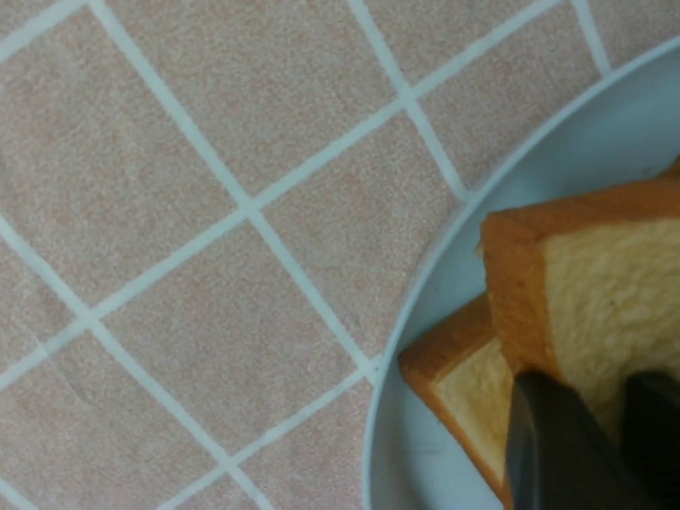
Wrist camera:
The z-distance from the camera to point column 388, row 35 is 13.2 centimeters.
The distance from point column 360, row 278 to point column 225, row 202 is 3.6 centimeters.
Taking depth into account, point column 463, row 25 and point column 391, row 36 are 1.6 centimeters apart.
The camera sees point column 518, row 180 at a depth of 14.4 centimeters.
From the lens, point column 463, row 25 is about 13.5 centimeters away.
